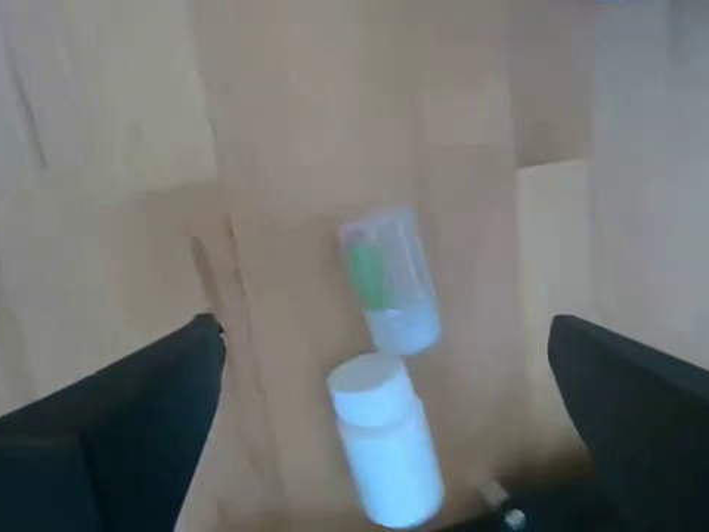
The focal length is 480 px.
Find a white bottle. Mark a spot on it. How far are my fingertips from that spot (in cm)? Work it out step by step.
Where the fingertips would meet: pixel (380, 346), depth: about 10.9 cm
White bottle: pixel (375, 401), depth: about 19.9 cm
Ahead = object depth - fingertip depth = 19.9 - 10.9 = 9.0 cm
Right of the fingertips: about 0.7 cm
Down from the fingertips: about 3.8 cm
Distance = sqrt(ahead^2 + right^2 + down^2) = sqrt(9.0^2 + 0.7^2 + 3.8^2) = 9.8 cm
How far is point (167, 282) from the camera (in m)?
0.200
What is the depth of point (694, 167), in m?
0.255
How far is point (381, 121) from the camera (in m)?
0.212
